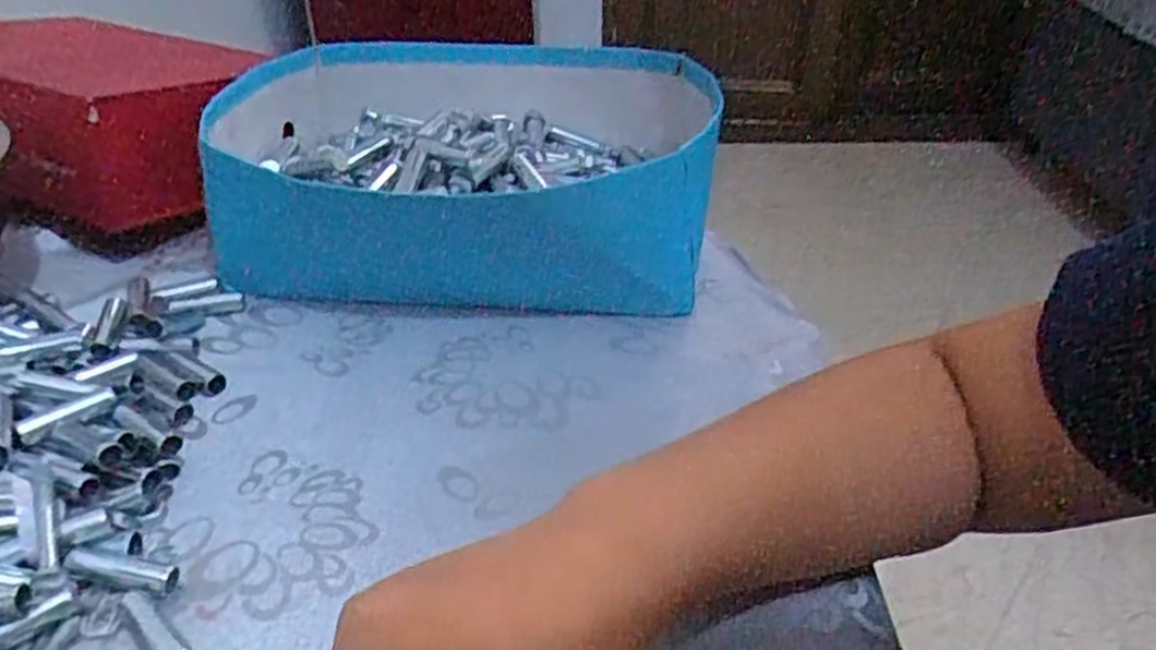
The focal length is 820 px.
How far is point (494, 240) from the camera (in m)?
0.505
